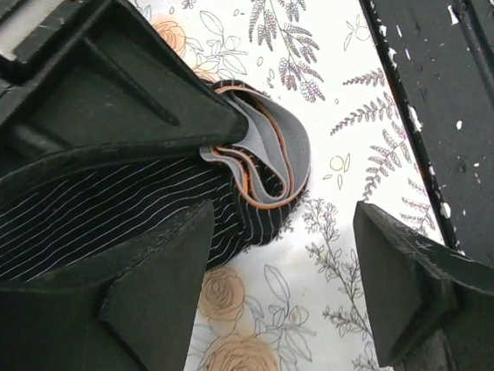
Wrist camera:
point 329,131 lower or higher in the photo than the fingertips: Higher.
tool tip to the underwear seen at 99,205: 10.4 cm.
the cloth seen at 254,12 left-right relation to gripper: Left.
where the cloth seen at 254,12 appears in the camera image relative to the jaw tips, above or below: Above.
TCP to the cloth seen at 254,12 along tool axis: 12.5 cm.
